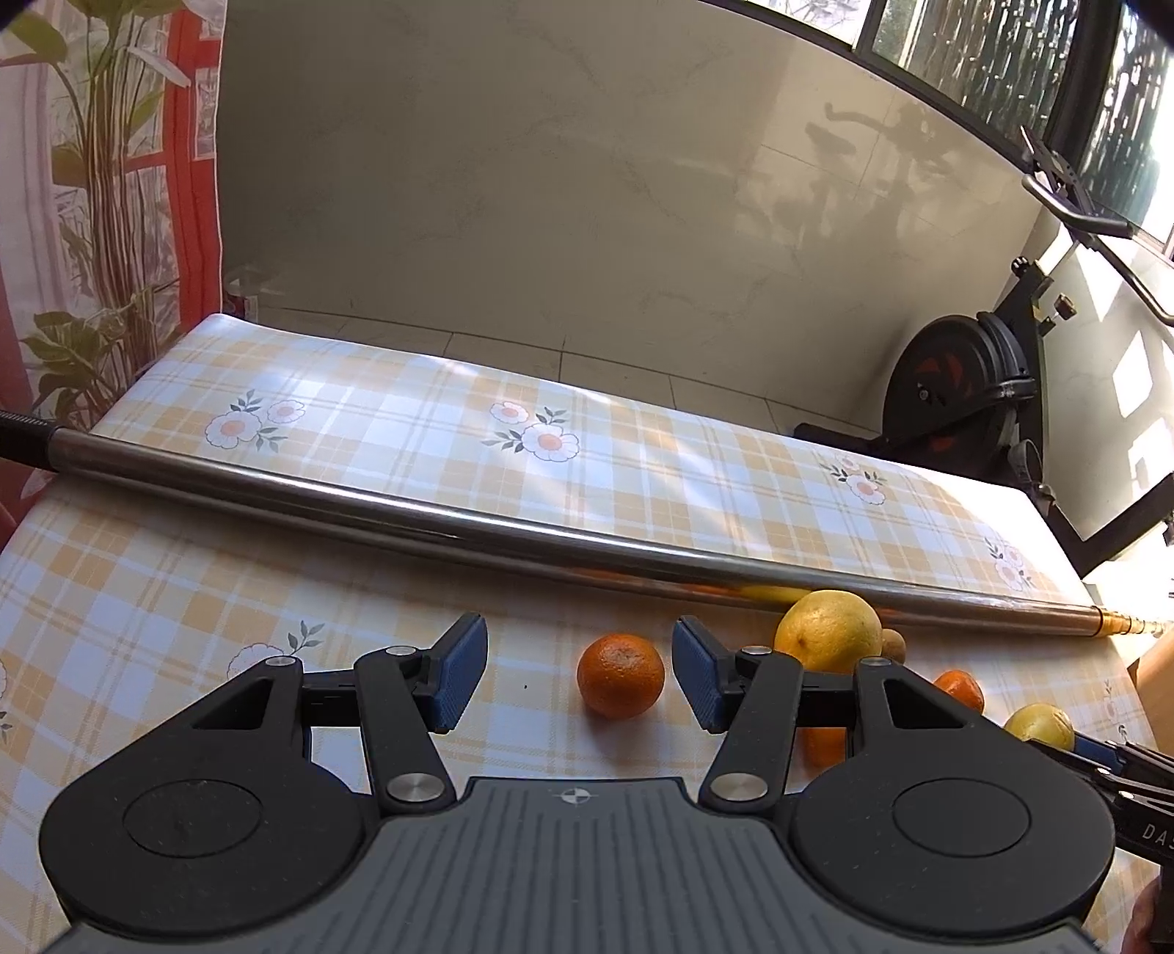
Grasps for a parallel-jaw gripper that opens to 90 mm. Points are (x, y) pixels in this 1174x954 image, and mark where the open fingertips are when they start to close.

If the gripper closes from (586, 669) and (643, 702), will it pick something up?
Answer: No

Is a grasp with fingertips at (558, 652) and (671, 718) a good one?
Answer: Yes

